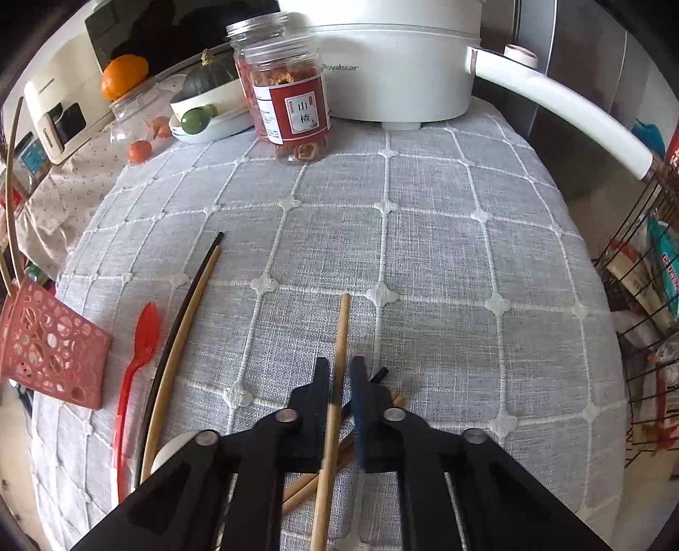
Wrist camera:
### Need depth of the point at (344, 488) from the camera.
Roughly 102mm.

### Give me the range from the camera to the point at (349, 199).
Roughly 183mm.

### Figure out the depth difference between the point at (289, 176) and the closer point at (261, 303)
Roughly 52mm.

### How far does the point at (296, 318) lie from the point of view of this shot?
Roughly 145mm.

### depth of the point at (531, 335)
Roughly 124mm.

### please estimate depth for the point at (146, 168)
Roughly 263mm.

